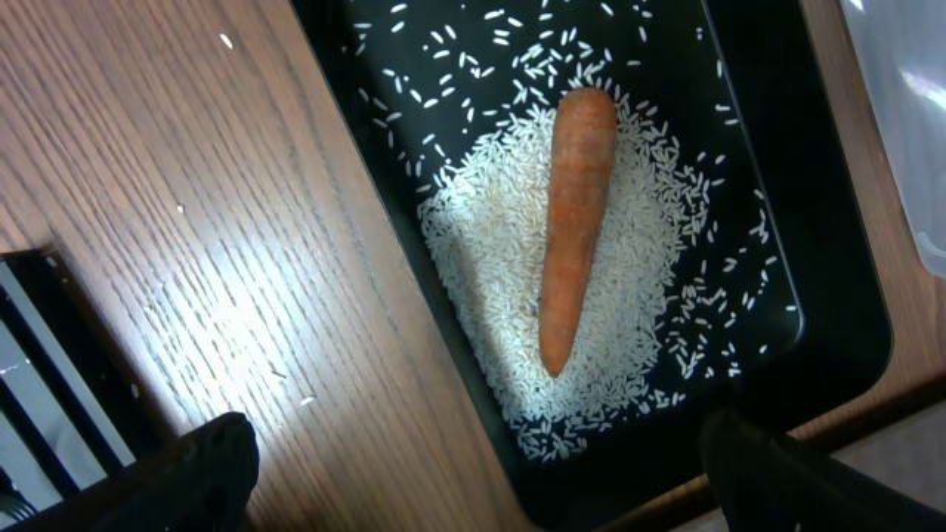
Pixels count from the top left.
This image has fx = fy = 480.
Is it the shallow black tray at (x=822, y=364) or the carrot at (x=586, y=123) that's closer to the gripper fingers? the carrot
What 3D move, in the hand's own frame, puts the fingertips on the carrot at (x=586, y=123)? right: 0.046 m, then up: 0.038 m, then forward: 0.136 m
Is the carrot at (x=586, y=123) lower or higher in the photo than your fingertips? higher
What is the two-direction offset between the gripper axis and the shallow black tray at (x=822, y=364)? right: 0.176 m, then down: 0.079 m
